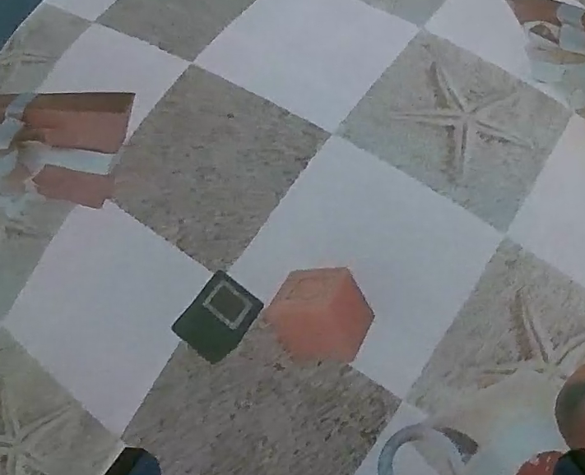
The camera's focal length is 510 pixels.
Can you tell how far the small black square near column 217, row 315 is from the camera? 0.157 m
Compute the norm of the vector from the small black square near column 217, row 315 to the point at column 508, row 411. 0.095 m
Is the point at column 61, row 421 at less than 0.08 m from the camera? No
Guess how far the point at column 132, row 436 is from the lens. 0.147 m
